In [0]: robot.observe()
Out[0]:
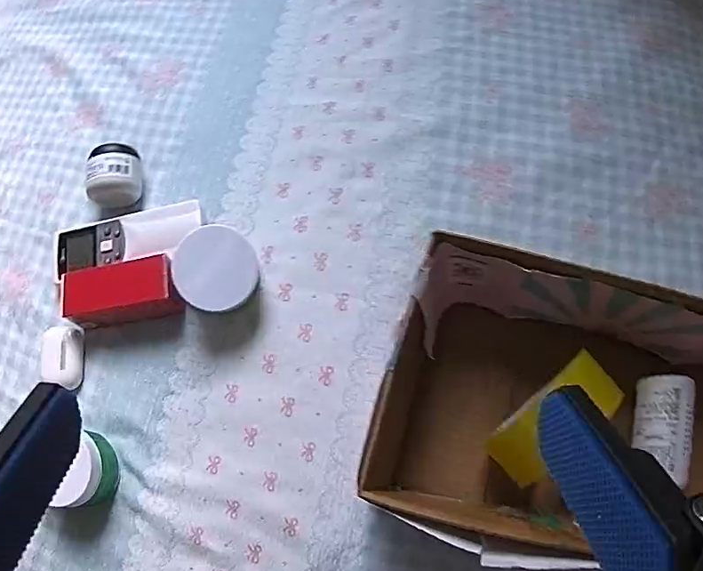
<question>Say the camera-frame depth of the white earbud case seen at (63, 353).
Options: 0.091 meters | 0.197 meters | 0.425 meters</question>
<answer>0.425 meters</answer>
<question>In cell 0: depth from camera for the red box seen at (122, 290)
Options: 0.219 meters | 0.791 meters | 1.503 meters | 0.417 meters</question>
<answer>0.417 meters</answer>
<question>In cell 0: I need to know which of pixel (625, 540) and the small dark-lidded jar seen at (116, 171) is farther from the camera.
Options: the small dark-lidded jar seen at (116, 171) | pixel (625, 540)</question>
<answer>the small dark-lidded jar seen at (116, 171)</answer>
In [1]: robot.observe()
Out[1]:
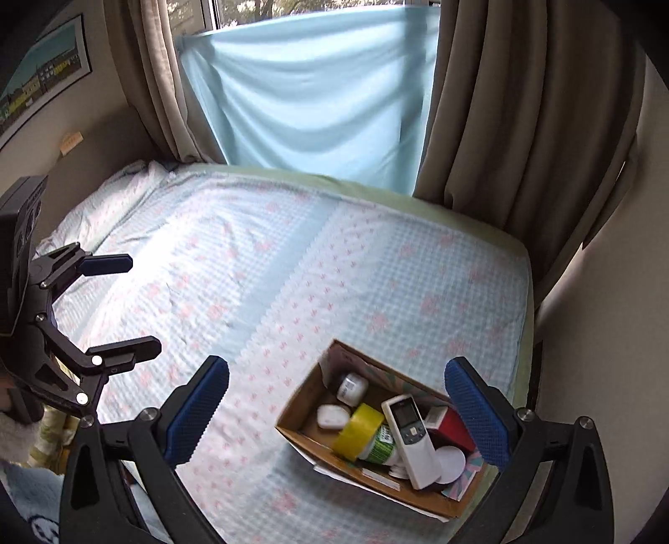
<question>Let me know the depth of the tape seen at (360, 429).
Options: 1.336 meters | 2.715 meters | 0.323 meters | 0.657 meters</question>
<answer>0.323 meters</answer>
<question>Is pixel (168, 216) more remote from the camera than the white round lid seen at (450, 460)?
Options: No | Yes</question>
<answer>Yes</answer>
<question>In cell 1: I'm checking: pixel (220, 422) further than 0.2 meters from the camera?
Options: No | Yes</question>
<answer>Yes</answer>
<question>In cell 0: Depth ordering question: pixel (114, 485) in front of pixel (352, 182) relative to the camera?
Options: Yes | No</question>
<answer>Yes</answer>
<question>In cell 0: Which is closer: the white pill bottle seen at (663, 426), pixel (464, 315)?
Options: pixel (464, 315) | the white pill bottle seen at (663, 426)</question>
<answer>the white pill bottle seen at (663, 426)</answer>
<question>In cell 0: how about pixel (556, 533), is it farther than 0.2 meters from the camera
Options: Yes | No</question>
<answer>Yes</answer>
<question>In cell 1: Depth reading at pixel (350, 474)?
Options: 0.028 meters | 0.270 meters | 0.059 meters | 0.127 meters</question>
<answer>0.270 meters</answer>
